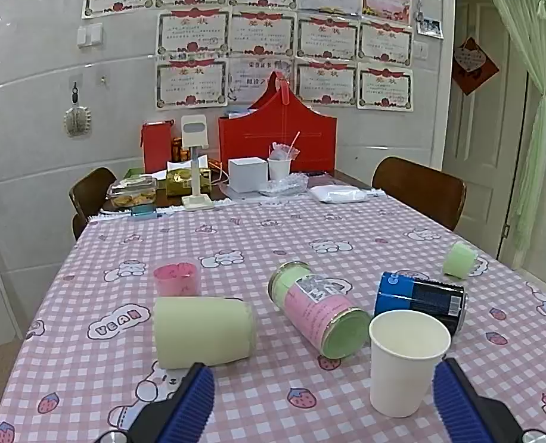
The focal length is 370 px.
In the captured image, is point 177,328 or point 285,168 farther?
point 285,168

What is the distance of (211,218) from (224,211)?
54 millimetres

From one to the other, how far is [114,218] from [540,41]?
234.7 cm

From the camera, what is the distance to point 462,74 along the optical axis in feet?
7.15

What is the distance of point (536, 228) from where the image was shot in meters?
2.01

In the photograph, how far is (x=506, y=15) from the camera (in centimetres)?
146.7

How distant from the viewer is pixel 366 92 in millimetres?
1501

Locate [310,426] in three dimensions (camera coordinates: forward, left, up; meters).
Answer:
(0.298, -0.030, -0.187)

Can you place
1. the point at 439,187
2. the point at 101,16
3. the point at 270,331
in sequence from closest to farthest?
the point at 270,331 → the point at 439,187 → the point at 101,16

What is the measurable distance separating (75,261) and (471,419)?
0.72 metres

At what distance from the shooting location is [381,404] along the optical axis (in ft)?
0.99

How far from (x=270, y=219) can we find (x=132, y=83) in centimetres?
86.7

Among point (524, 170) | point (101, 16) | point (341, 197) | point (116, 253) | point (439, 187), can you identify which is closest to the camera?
point (116, 253)

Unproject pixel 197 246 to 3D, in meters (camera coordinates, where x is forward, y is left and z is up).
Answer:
(0.701, 0.146, -0.045)

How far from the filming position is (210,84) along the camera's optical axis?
1347mm

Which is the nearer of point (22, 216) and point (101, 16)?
point (101, 16)

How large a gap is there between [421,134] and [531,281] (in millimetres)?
1319

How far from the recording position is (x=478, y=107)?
2.15 m

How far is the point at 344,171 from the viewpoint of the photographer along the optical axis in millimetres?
1600

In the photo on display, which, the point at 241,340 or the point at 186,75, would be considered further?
the point at 186,75

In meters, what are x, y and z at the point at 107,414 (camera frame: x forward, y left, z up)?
(0.305, 0.174, -0.185)

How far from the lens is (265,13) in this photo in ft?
4.24

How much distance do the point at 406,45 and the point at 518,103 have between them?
1078mm
